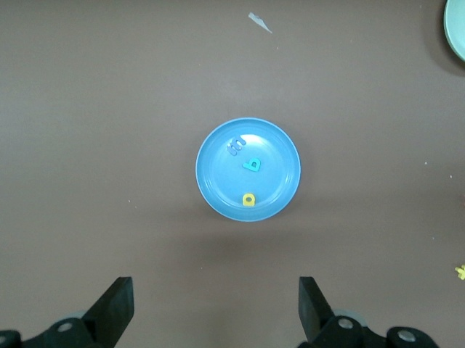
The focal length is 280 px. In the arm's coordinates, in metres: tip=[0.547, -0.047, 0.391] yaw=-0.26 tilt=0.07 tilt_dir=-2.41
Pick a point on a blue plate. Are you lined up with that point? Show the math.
Blue plate: at (219, 175)
Going straight down, the gripper lands at: (237, 179)
Error right in the image ≈ -0.036 m
Error up in the image ≈ 0.010 m
Image right, in the arm's axes = (cos(yaw), sin(yaw)) = (cos(-0.26), sin(-0.26)) = (0.966, -0.257)
Image up, in the arm's axes = (-sin(yaw), cos(yaw)) = (0.257, 0.966)
Move = error right × image right + error up × image up = -0.036 × (0.966, -0.257) + 0.010 × (0.257, 0.966) = (-0.032, 0.019) m
Target = tip + move = (0.547, -0.047) + (-0.032, 0.019) = (0.515, -0.028) m
Distance to move = √((-0.032)² + 0.019²) = 0.037 m
Lined up (within 0.02 m)? 0.037 ≥ 0.02, so no
